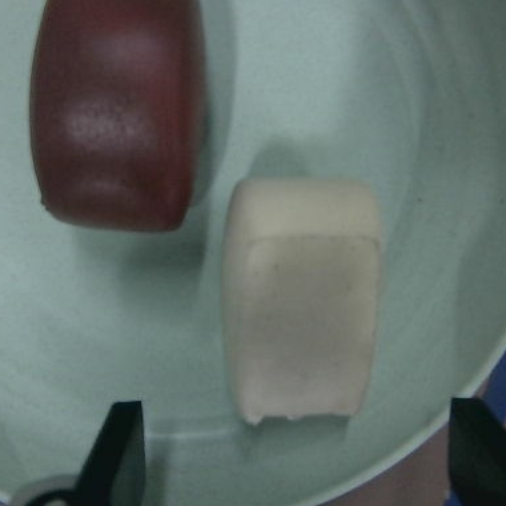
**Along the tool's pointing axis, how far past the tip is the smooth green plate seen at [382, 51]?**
Along the tool axis, the smooth green plate sits beyond the tool tip by 1.5 cm.

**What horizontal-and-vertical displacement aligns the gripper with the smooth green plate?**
The alignment correction needed for the smooth green plate in the end effector's frame is 2.4 cm right and 9.7 cm up.

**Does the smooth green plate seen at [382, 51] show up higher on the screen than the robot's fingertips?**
Yes.

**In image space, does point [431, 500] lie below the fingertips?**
Yes.

